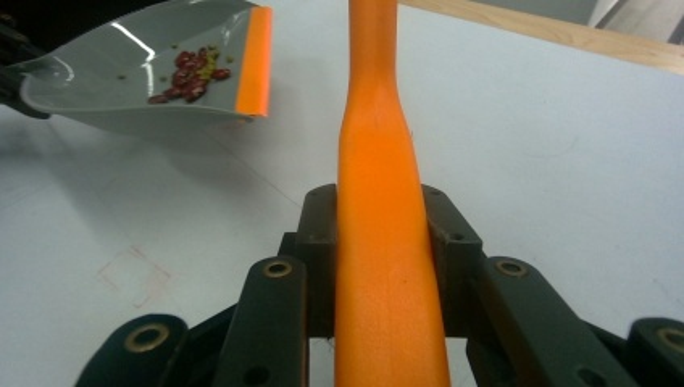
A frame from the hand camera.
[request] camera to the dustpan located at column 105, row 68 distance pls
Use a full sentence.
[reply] The distance from the camera to the dustpan located at column 105, row 68 is 269 mm.
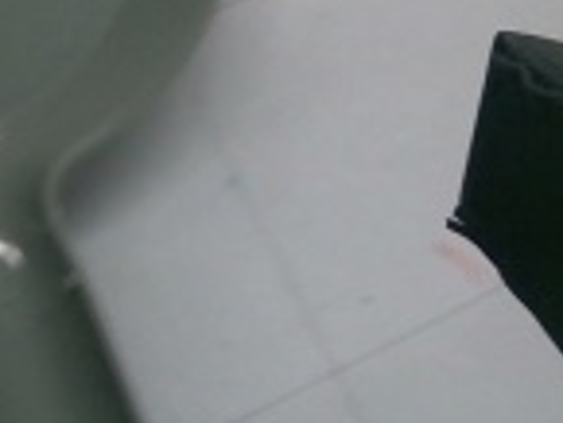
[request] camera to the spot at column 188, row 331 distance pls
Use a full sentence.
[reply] The distance from the camera to the spot at column 188, row 331 is 190 mm.
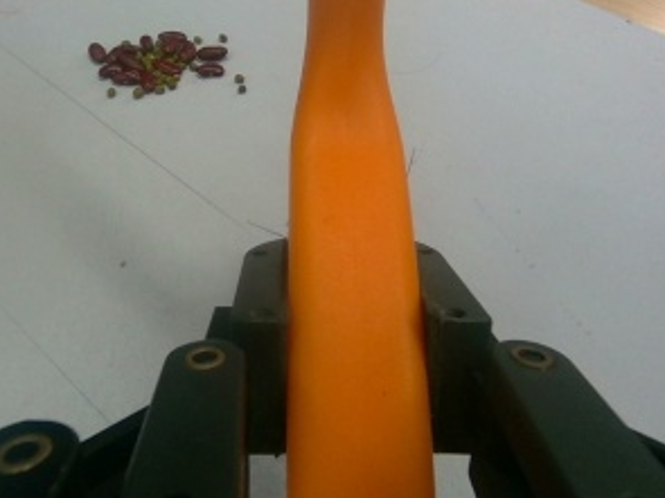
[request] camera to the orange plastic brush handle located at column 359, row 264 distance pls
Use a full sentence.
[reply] The distance from the camera to the orange plastic brush handle located at column 359, row 264 is 89 mm.
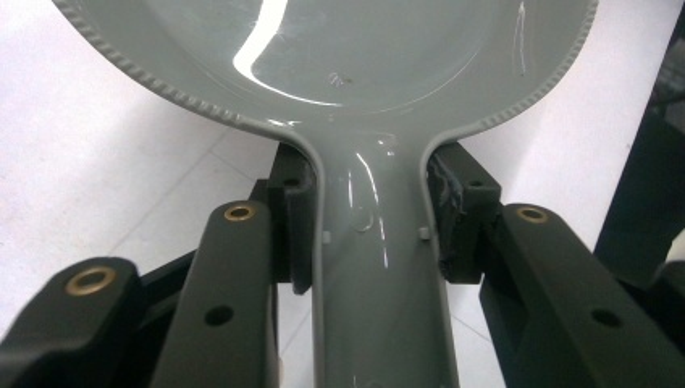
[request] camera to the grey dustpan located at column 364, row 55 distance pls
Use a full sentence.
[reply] The distance from the camera to the grey dustpan located at column 364, row 55 is 115 mm.
